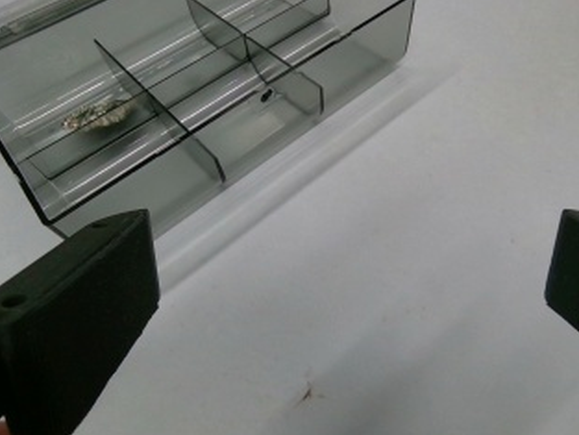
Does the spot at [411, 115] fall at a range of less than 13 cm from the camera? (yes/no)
No.
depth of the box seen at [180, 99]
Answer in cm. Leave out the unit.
21.7
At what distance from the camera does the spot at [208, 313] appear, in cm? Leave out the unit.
16.2
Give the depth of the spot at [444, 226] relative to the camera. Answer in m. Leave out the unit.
0.167
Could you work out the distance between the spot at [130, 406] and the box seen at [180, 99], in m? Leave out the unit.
0.148
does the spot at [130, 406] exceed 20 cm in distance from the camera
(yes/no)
No.
